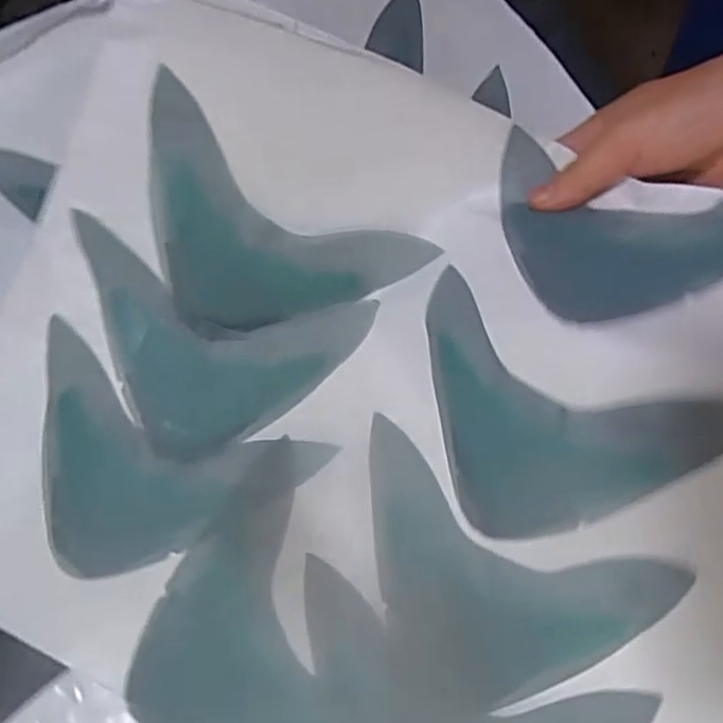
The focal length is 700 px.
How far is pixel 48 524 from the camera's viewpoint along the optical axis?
1.273ft

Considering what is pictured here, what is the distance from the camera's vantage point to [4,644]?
0.365 meters

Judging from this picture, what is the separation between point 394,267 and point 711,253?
0.168 metres

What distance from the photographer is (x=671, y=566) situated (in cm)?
31.4

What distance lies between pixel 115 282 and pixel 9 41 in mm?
213

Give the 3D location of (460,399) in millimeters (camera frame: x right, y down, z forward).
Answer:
(54, 20, 380)

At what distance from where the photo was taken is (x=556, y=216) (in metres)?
0.379

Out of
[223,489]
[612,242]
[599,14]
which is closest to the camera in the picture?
[612,242]

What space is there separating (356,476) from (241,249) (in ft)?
0.482

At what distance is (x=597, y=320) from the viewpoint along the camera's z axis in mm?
328

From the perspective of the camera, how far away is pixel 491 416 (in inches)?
14.43

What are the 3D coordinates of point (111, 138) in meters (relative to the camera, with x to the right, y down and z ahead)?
(-0.139, -0.124, 0.389)

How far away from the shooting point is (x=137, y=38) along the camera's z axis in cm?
35.7

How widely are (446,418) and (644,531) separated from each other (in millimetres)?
115

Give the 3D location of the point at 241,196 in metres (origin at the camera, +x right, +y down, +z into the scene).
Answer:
(-0.068, -0.094, 0.398)

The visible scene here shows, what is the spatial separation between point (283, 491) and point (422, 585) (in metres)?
0.091

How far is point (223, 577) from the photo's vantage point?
0.373 m

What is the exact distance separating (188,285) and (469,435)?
0.183 meters

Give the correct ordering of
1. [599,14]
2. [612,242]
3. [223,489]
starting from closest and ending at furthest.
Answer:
1. [612,242]
2. [223,489]
3. [599,14]

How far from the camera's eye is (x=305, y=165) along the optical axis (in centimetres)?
39.4

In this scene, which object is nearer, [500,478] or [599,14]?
[500,478]

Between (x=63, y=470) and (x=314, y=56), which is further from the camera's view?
(x=63, y=470)
